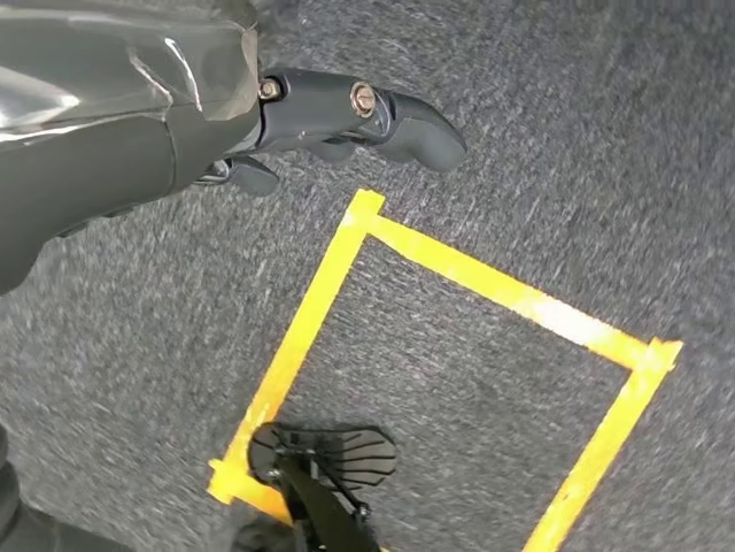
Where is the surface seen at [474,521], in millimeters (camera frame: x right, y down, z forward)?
(129, 296, 605)

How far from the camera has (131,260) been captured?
1.853 feet

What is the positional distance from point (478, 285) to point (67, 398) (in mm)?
506

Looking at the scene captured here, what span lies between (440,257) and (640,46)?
0.341 metres

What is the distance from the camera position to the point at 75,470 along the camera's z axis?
22.47 inches

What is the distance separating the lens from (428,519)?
601 mm

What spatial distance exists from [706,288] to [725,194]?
11.3 centimetres

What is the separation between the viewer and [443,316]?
0.591 m

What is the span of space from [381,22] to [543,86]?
203 millimetres

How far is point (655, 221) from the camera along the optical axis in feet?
1.980

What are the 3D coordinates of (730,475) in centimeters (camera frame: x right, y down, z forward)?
(44.3, 24.3, 62.6)

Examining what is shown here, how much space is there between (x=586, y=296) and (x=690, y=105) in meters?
0.257

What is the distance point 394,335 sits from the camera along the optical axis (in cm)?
58.8

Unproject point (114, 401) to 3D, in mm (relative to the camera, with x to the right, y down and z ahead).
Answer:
(-300, 149, 570)

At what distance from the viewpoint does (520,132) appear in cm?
58.6

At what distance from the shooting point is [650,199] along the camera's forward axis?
23.69 inches

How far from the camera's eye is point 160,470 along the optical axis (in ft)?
1.893

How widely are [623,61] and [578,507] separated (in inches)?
21.05
